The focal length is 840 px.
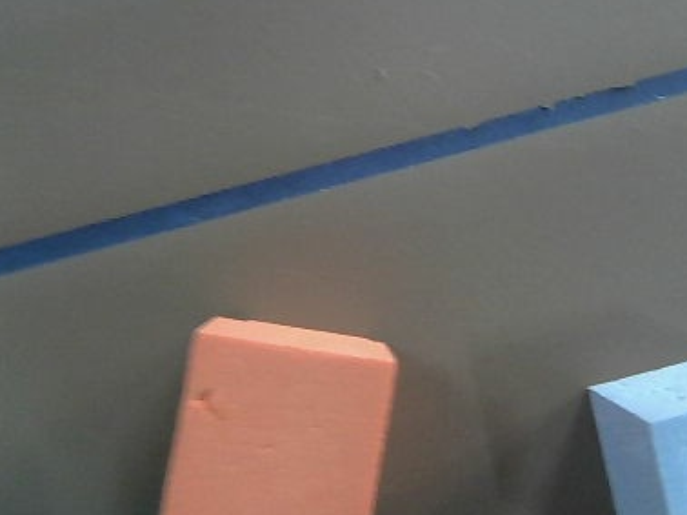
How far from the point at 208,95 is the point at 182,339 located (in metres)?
0.09

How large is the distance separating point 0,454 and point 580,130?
0.24 metres

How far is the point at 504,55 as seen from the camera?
1.048 ft

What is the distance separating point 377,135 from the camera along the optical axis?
12.51 inches

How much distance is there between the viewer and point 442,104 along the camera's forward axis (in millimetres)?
319

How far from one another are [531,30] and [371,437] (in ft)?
0.55

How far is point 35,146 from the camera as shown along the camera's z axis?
12.27 inches

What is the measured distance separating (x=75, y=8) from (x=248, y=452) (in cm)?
17.3

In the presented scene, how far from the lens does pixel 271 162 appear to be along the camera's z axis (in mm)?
316

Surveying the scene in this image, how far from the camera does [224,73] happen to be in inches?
12.38

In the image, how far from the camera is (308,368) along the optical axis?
261 mm

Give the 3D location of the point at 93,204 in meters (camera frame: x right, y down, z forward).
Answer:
(-0.091, -0.019, 0.313)

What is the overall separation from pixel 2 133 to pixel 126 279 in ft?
0.23

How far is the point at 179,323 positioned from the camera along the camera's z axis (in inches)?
12.41

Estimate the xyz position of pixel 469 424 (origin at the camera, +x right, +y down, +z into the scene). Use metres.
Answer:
(0.048, 0.063, 0.322)

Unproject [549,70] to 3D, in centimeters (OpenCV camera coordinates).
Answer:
(8.0, -7.3, 32.1)

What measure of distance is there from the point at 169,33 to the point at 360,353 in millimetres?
141

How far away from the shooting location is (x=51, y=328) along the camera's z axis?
313 mm
